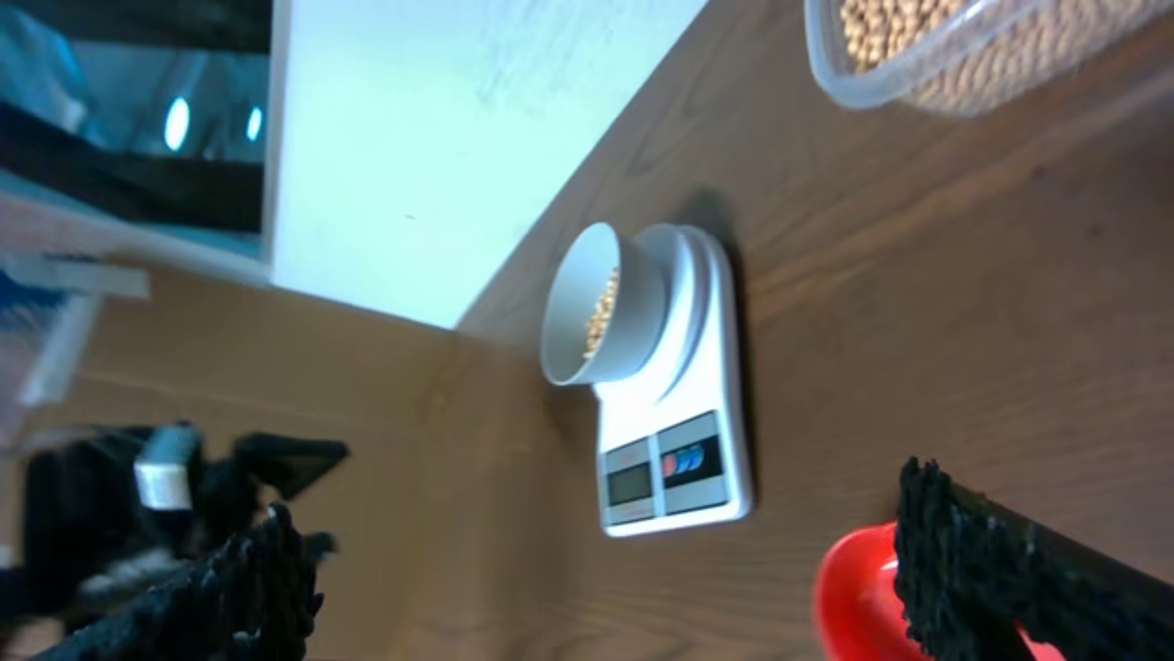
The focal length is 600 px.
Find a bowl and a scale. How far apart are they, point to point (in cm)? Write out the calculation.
Bowl: at (600, 254), depth: about 46.0 cm
Scale: at (670, 461), depth: about 39.5 cm
Gap in the image plane: about 15.2 cm
Depth gap = 46.0 - 39.5 = 6.5 cm
Total distance = sqrt(gap in the image plane^2 + depth gap^2) = sqrt(15.2^2 + 6.5^2) = 16.5 cm
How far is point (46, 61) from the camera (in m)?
0.762
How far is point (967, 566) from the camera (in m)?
0.073
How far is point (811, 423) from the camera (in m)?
0.319
